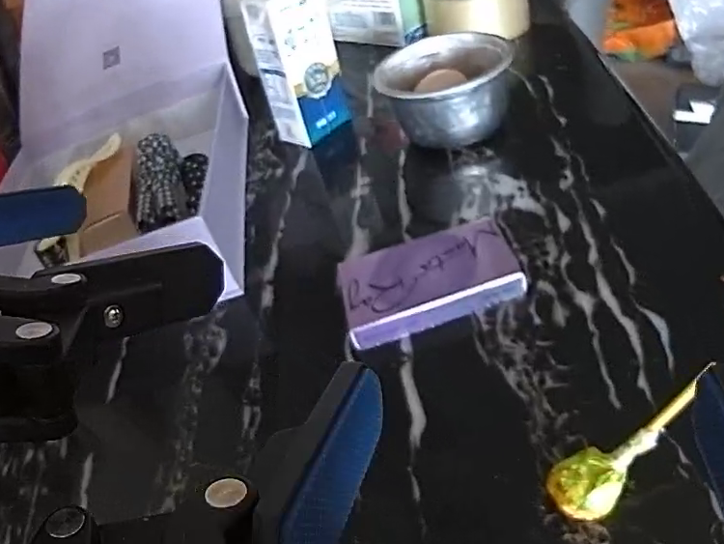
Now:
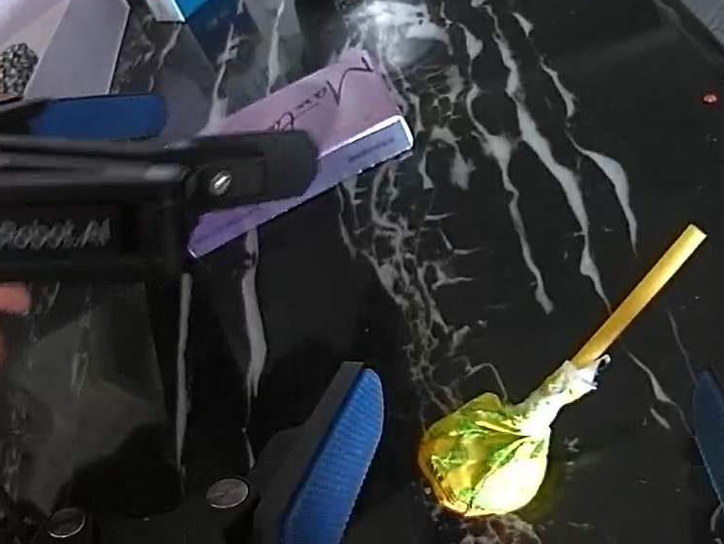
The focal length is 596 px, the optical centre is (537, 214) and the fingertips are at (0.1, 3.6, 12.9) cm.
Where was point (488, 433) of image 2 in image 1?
[594, 467]
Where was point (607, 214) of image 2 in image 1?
[655, 351]
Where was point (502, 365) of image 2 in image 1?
[589, 436]
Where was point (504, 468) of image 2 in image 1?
[603, 486]
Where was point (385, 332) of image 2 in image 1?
[511, 414]
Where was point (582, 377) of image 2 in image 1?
[649, 437]
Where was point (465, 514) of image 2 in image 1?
[573, 516]
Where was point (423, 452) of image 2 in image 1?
[552, 478]
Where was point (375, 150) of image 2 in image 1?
[501, 294]
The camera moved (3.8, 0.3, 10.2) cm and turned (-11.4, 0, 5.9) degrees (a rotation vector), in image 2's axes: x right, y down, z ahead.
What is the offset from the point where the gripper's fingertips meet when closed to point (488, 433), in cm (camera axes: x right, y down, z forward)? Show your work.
In image 1: (594, 467)
Lens distortion: too large to triangulate
Depth ≈ 11.4 cm
Right of the camera ≈ -1.0 cm
Down from the camera ≈ 4.4 cm
From the fingertips = (right, down, depth) - fingertips = (-1.0, 4.4, 11.4) - (0.1, 3.6, 12.9) = (-1.1, 0.8, -1.5) cm
Between the fingers? yes
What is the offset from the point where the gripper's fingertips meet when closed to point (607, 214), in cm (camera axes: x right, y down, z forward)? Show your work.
In image 1: (655, 351)
Lens distortion: too large to triangulate
Depth ≈ 17.6 cm
Right of the camera = (x - centre x) * depth / focal length = (607 - 537) * 17.6 / 596 = 2.1 cm
Down from the camera = (y - centre y) * depth / focal length = (214 - 214) * 17.6 / 596 = 0.0 cm
From the fingertips = (right, down, depth) - fingertips = (2.1, 0.0, 17.6) - (0.1, 3.6, 12.9) = (2.0, -3.6, 4.7) cm
Between the fingers? no
